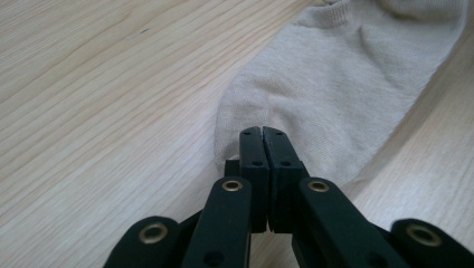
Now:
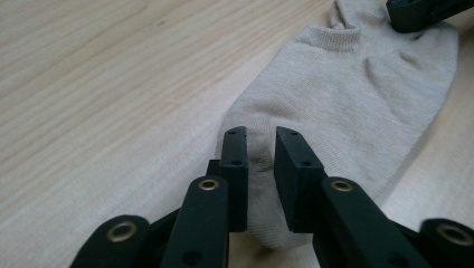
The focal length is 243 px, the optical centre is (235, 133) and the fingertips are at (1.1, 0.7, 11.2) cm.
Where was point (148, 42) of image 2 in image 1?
[131, 51]
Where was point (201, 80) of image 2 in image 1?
[184, 89]
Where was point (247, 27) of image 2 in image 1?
[232, 30]
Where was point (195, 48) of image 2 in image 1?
[178, 55]
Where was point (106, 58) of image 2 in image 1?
[89, 69]
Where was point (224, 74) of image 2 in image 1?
[207, 81]
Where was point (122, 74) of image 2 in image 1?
[105, 85]
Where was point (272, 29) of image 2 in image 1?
[257, 32]
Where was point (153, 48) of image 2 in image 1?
[136, 57]
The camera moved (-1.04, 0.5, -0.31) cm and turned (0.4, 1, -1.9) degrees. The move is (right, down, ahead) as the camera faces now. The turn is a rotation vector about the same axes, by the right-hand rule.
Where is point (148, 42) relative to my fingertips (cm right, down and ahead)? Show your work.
In image 1: (131, 51)
Lens distortion: small
Corrected for the turn = (131, 51) rotated by (-0.4, -1, 1.9) degrees = (129, 49)
Disparity in x = 129 − 148 = -19 px
Pixels from centre = 129 − 235 = -106 px
Depth = (focal length × move right − pixels from centre × move ahead) / disparity = (243 × (-1.04) − (-106) × (-0.31)) / (-19) = (-252.72 − 32.86) / (-19) = -285.58 / (-19) = 15.0 cm
Right of the camera = (x − centre x) × depth / focal length = (148 − 235) × 15.0 / 243 = -5.4 cm
Down from the camera = (y − centre y) × depth / focal length = (42 − 133) × 15.0 / 243 = -5.6 cm
Offset = (right, down, depth) − fingertips = (-5.4, -5.6, 15.0) − (1.1, 0.7, 11.2) = (-6.5, -6.3, 3.8) cm
Is that point where the fingertips would close? no
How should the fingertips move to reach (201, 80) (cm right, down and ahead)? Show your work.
In image 1: (184, 89)
Lens distortion: small
Corrected for the turn = (184, 89) rotated by (-0.4, -1, 1.9) degrees = (181, 89)
Disparity in x = 181 − 201 = -20 px
Pixels from centre = 181 − 235 = -54 px
Depth = (focal length × move right − pixels from centre × move ahead) / disparity = (243 × (-1.04) − (-54) × (-0.31)) / (-20) = (-252.72 − 16.74) / (-20) = -269.46 / (-20) = 13.5 cm
Right of the camera = (x − centre x) × depth / focal length = (201 − 235) × 13.5 / 243 = -1.9 cm
Down from the camera = (y − centre y) × depth / focal length = (80 − 133) × 13.5 / 243 = -2.9 cm
Offset = (right, down, depth) − fingertips = (-1.9, -2.9, 13.5) − (1.1, 0.7, 11.2) = (-3.0, -3.6, 2.3) cm
Is that point where the fingertips would close? no
